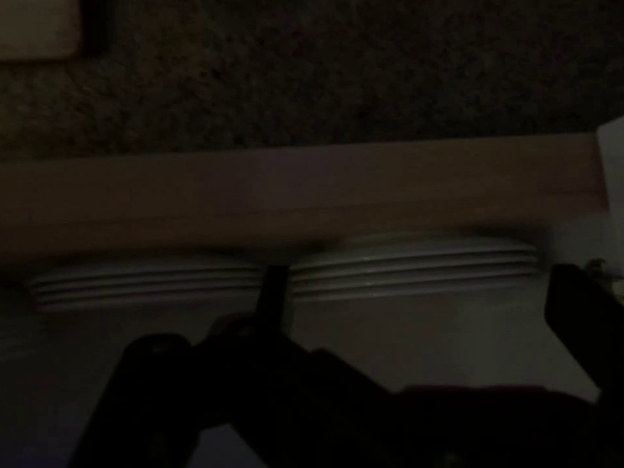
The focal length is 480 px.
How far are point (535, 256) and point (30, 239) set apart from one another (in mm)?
420

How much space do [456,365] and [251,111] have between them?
43.6cm

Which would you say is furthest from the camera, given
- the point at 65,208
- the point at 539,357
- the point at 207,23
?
the point at 207,23

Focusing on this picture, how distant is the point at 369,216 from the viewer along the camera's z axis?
362mm

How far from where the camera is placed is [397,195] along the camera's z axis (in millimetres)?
357

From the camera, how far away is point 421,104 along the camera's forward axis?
0.681m

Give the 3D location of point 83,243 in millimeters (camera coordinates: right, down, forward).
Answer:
(-163, 7, 348)

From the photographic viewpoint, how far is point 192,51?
64.9 cm

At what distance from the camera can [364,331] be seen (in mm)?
601

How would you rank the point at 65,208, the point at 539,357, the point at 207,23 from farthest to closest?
the point at 207,23, the point at 539,357, the point at 65,208

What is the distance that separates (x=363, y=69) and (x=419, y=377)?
42.9cm

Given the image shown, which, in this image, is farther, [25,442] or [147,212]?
[25,442]

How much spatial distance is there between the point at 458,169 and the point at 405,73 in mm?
375

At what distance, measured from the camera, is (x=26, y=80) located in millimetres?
621

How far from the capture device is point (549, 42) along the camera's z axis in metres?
0.687

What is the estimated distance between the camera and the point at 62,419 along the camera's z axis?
56.6cm

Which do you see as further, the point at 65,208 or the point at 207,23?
the point at 207,23

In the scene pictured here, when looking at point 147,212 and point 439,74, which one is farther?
point 439,74

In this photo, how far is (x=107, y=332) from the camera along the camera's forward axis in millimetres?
571

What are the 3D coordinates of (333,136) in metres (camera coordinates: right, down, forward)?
(0.030, -0.137, 0.672)

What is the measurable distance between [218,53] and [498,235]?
0.446 meters

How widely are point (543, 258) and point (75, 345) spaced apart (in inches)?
20.84

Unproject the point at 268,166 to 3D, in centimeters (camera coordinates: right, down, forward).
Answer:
(-3.1, -4.8, 34.2)
